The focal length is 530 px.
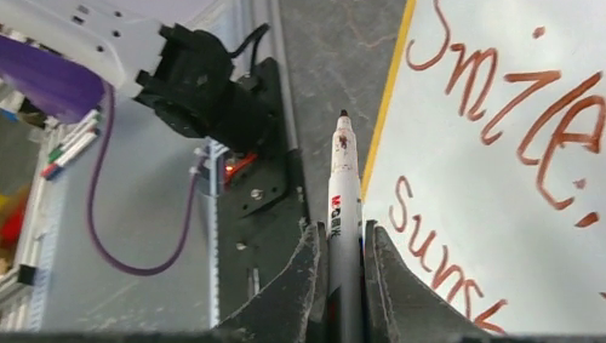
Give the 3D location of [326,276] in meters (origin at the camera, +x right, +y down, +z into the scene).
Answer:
(0.005, 0.020, 0.101)

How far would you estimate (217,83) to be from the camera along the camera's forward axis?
0.495 meters

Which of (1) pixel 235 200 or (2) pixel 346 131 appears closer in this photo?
(2) pixel 346 131

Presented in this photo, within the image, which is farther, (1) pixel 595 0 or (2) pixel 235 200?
(2) pixel 235 200

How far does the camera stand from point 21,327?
783 mm

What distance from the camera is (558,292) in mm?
185

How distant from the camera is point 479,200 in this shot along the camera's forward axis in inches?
8.86

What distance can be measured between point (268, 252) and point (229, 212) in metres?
0.082

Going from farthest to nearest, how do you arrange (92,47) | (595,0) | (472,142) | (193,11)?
(193,11), (92,47), (472,142), (595,0)

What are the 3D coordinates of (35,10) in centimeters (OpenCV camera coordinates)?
(-20.4, -12.4, 42.6)

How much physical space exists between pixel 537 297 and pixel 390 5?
0.405 meters

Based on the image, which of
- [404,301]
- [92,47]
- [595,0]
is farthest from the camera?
[92,47]

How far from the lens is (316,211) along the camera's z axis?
486 millimetres

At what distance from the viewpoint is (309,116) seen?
0.550 metres

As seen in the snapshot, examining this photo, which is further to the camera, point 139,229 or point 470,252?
point 139,229

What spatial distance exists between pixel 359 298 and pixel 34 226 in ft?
3.049

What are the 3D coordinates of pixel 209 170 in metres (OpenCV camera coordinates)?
(-0.108, -0.001, 0.630)

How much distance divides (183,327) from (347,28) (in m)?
0.356

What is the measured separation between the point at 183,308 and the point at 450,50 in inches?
16.56

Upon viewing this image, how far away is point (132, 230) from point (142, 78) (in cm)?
28.5

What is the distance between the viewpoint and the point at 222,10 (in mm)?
782

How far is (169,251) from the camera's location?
618 millimetres

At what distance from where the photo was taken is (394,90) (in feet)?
0.938
